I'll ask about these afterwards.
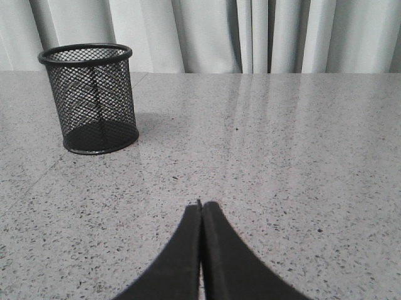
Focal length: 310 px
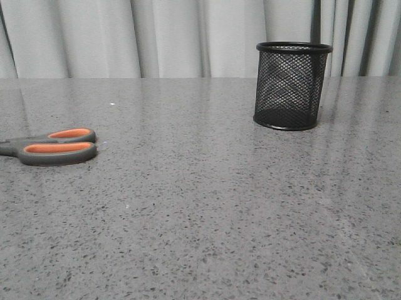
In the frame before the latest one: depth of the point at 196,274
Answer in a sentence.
In camera coordinates, the point at 196,274 has a depth of 2.7 inches.

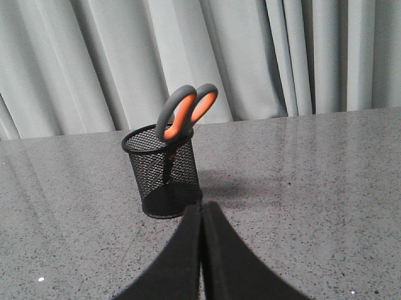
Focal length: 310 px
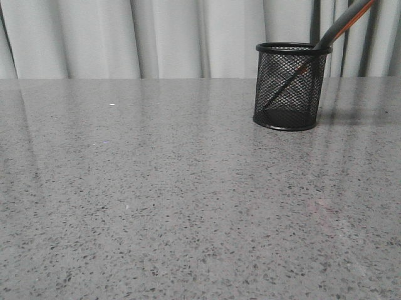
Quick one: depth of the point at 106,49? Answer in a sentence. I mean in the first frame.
The scene depth at the point at 106,49 is 13.7 inches.

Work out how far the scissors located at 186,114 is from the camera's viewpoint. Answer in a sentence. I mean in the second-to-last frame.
Looking through the camera, the scissors located at 186,114 are about 12.3 inches away.

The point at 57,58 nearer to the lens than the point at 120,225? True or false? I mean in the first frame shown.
false

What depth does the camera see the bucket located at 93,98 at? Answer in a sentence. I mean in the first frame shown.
As far as I can tell, the bucket located at 93,98 is 11.8 inches from the camera.

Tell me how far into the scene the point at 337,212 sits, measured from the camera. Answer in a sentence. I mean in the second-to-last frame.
The distance from the camera to the point at 337,212 is 13.2 inches.

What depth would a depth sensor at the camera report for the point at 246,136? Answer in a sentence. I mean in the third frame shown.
From where the picture was taken, the point at 246,136 is about 22.4 inches away.

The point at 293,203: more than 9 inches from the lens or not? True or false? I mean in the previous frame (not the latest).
true

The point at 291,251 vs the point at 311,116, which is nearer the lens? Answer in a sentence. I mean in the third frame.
Of the point at 291,251 and the point at 311,116, the shallower in depth is the point at 291,251.

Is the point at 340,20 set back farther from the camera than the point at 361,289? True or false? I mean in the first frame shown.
true

